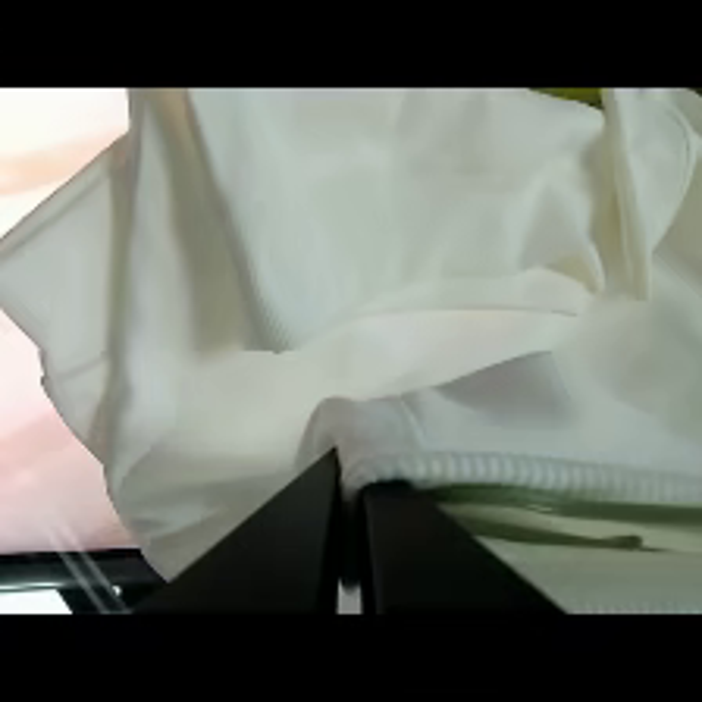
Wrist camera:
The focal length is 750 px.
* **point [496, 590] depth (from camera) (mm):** 116
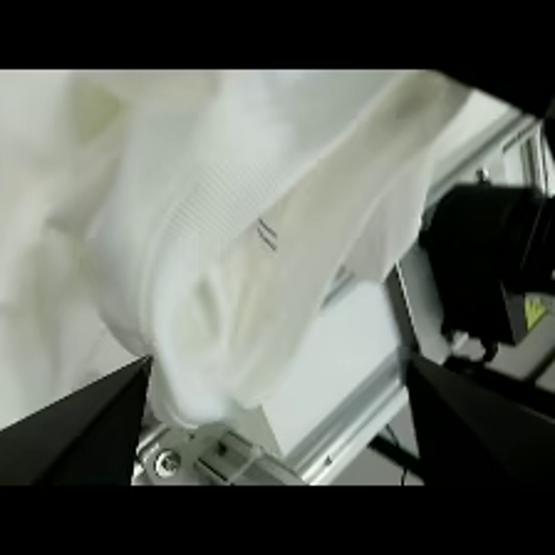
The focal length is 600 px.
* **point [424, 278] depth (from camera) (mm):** 565
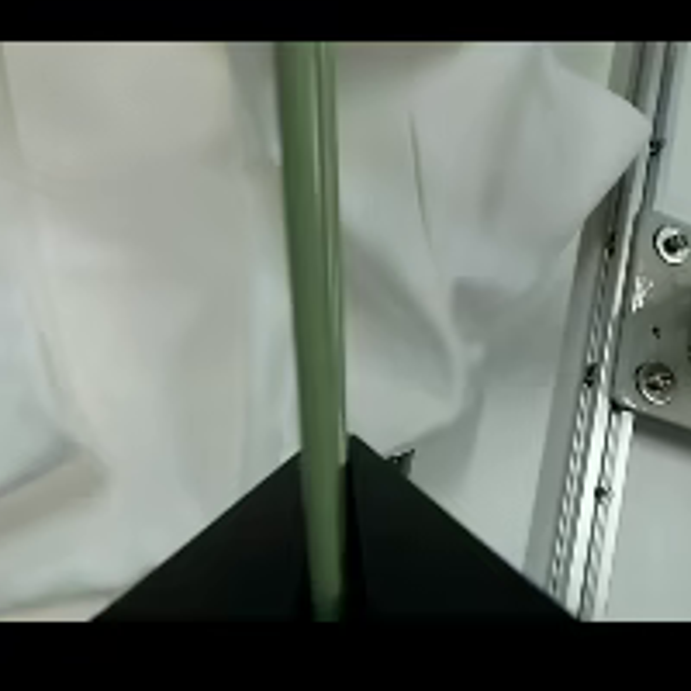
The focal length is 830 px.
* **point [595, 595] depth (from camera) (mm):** 350
